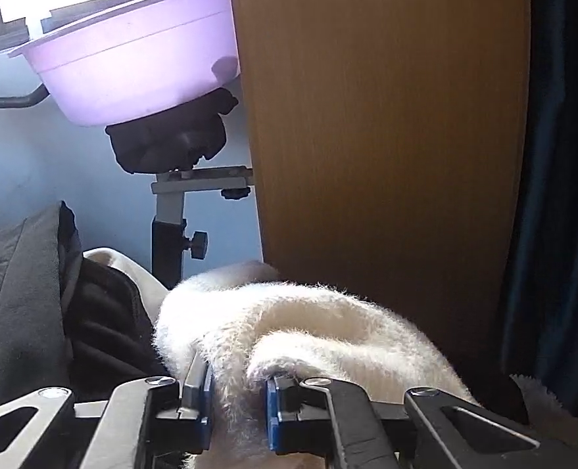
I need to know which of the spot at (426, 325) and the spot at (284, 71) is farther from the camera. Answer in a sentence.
Comparing the spot at (426, 325) with the spot at (284, 71), the object at greater depth is the spot at (426, 325).
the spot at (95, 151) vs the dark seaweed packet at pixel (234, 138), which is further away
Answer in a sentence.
The camera can't see the dark seaweed packet from here.
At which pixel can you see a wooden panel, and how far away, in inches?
(375, 71), 16.2 inches
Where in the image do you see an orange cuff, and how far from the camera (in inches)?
No orange cuff in view, so I can't say.
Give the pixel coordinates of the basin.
(132, 71)
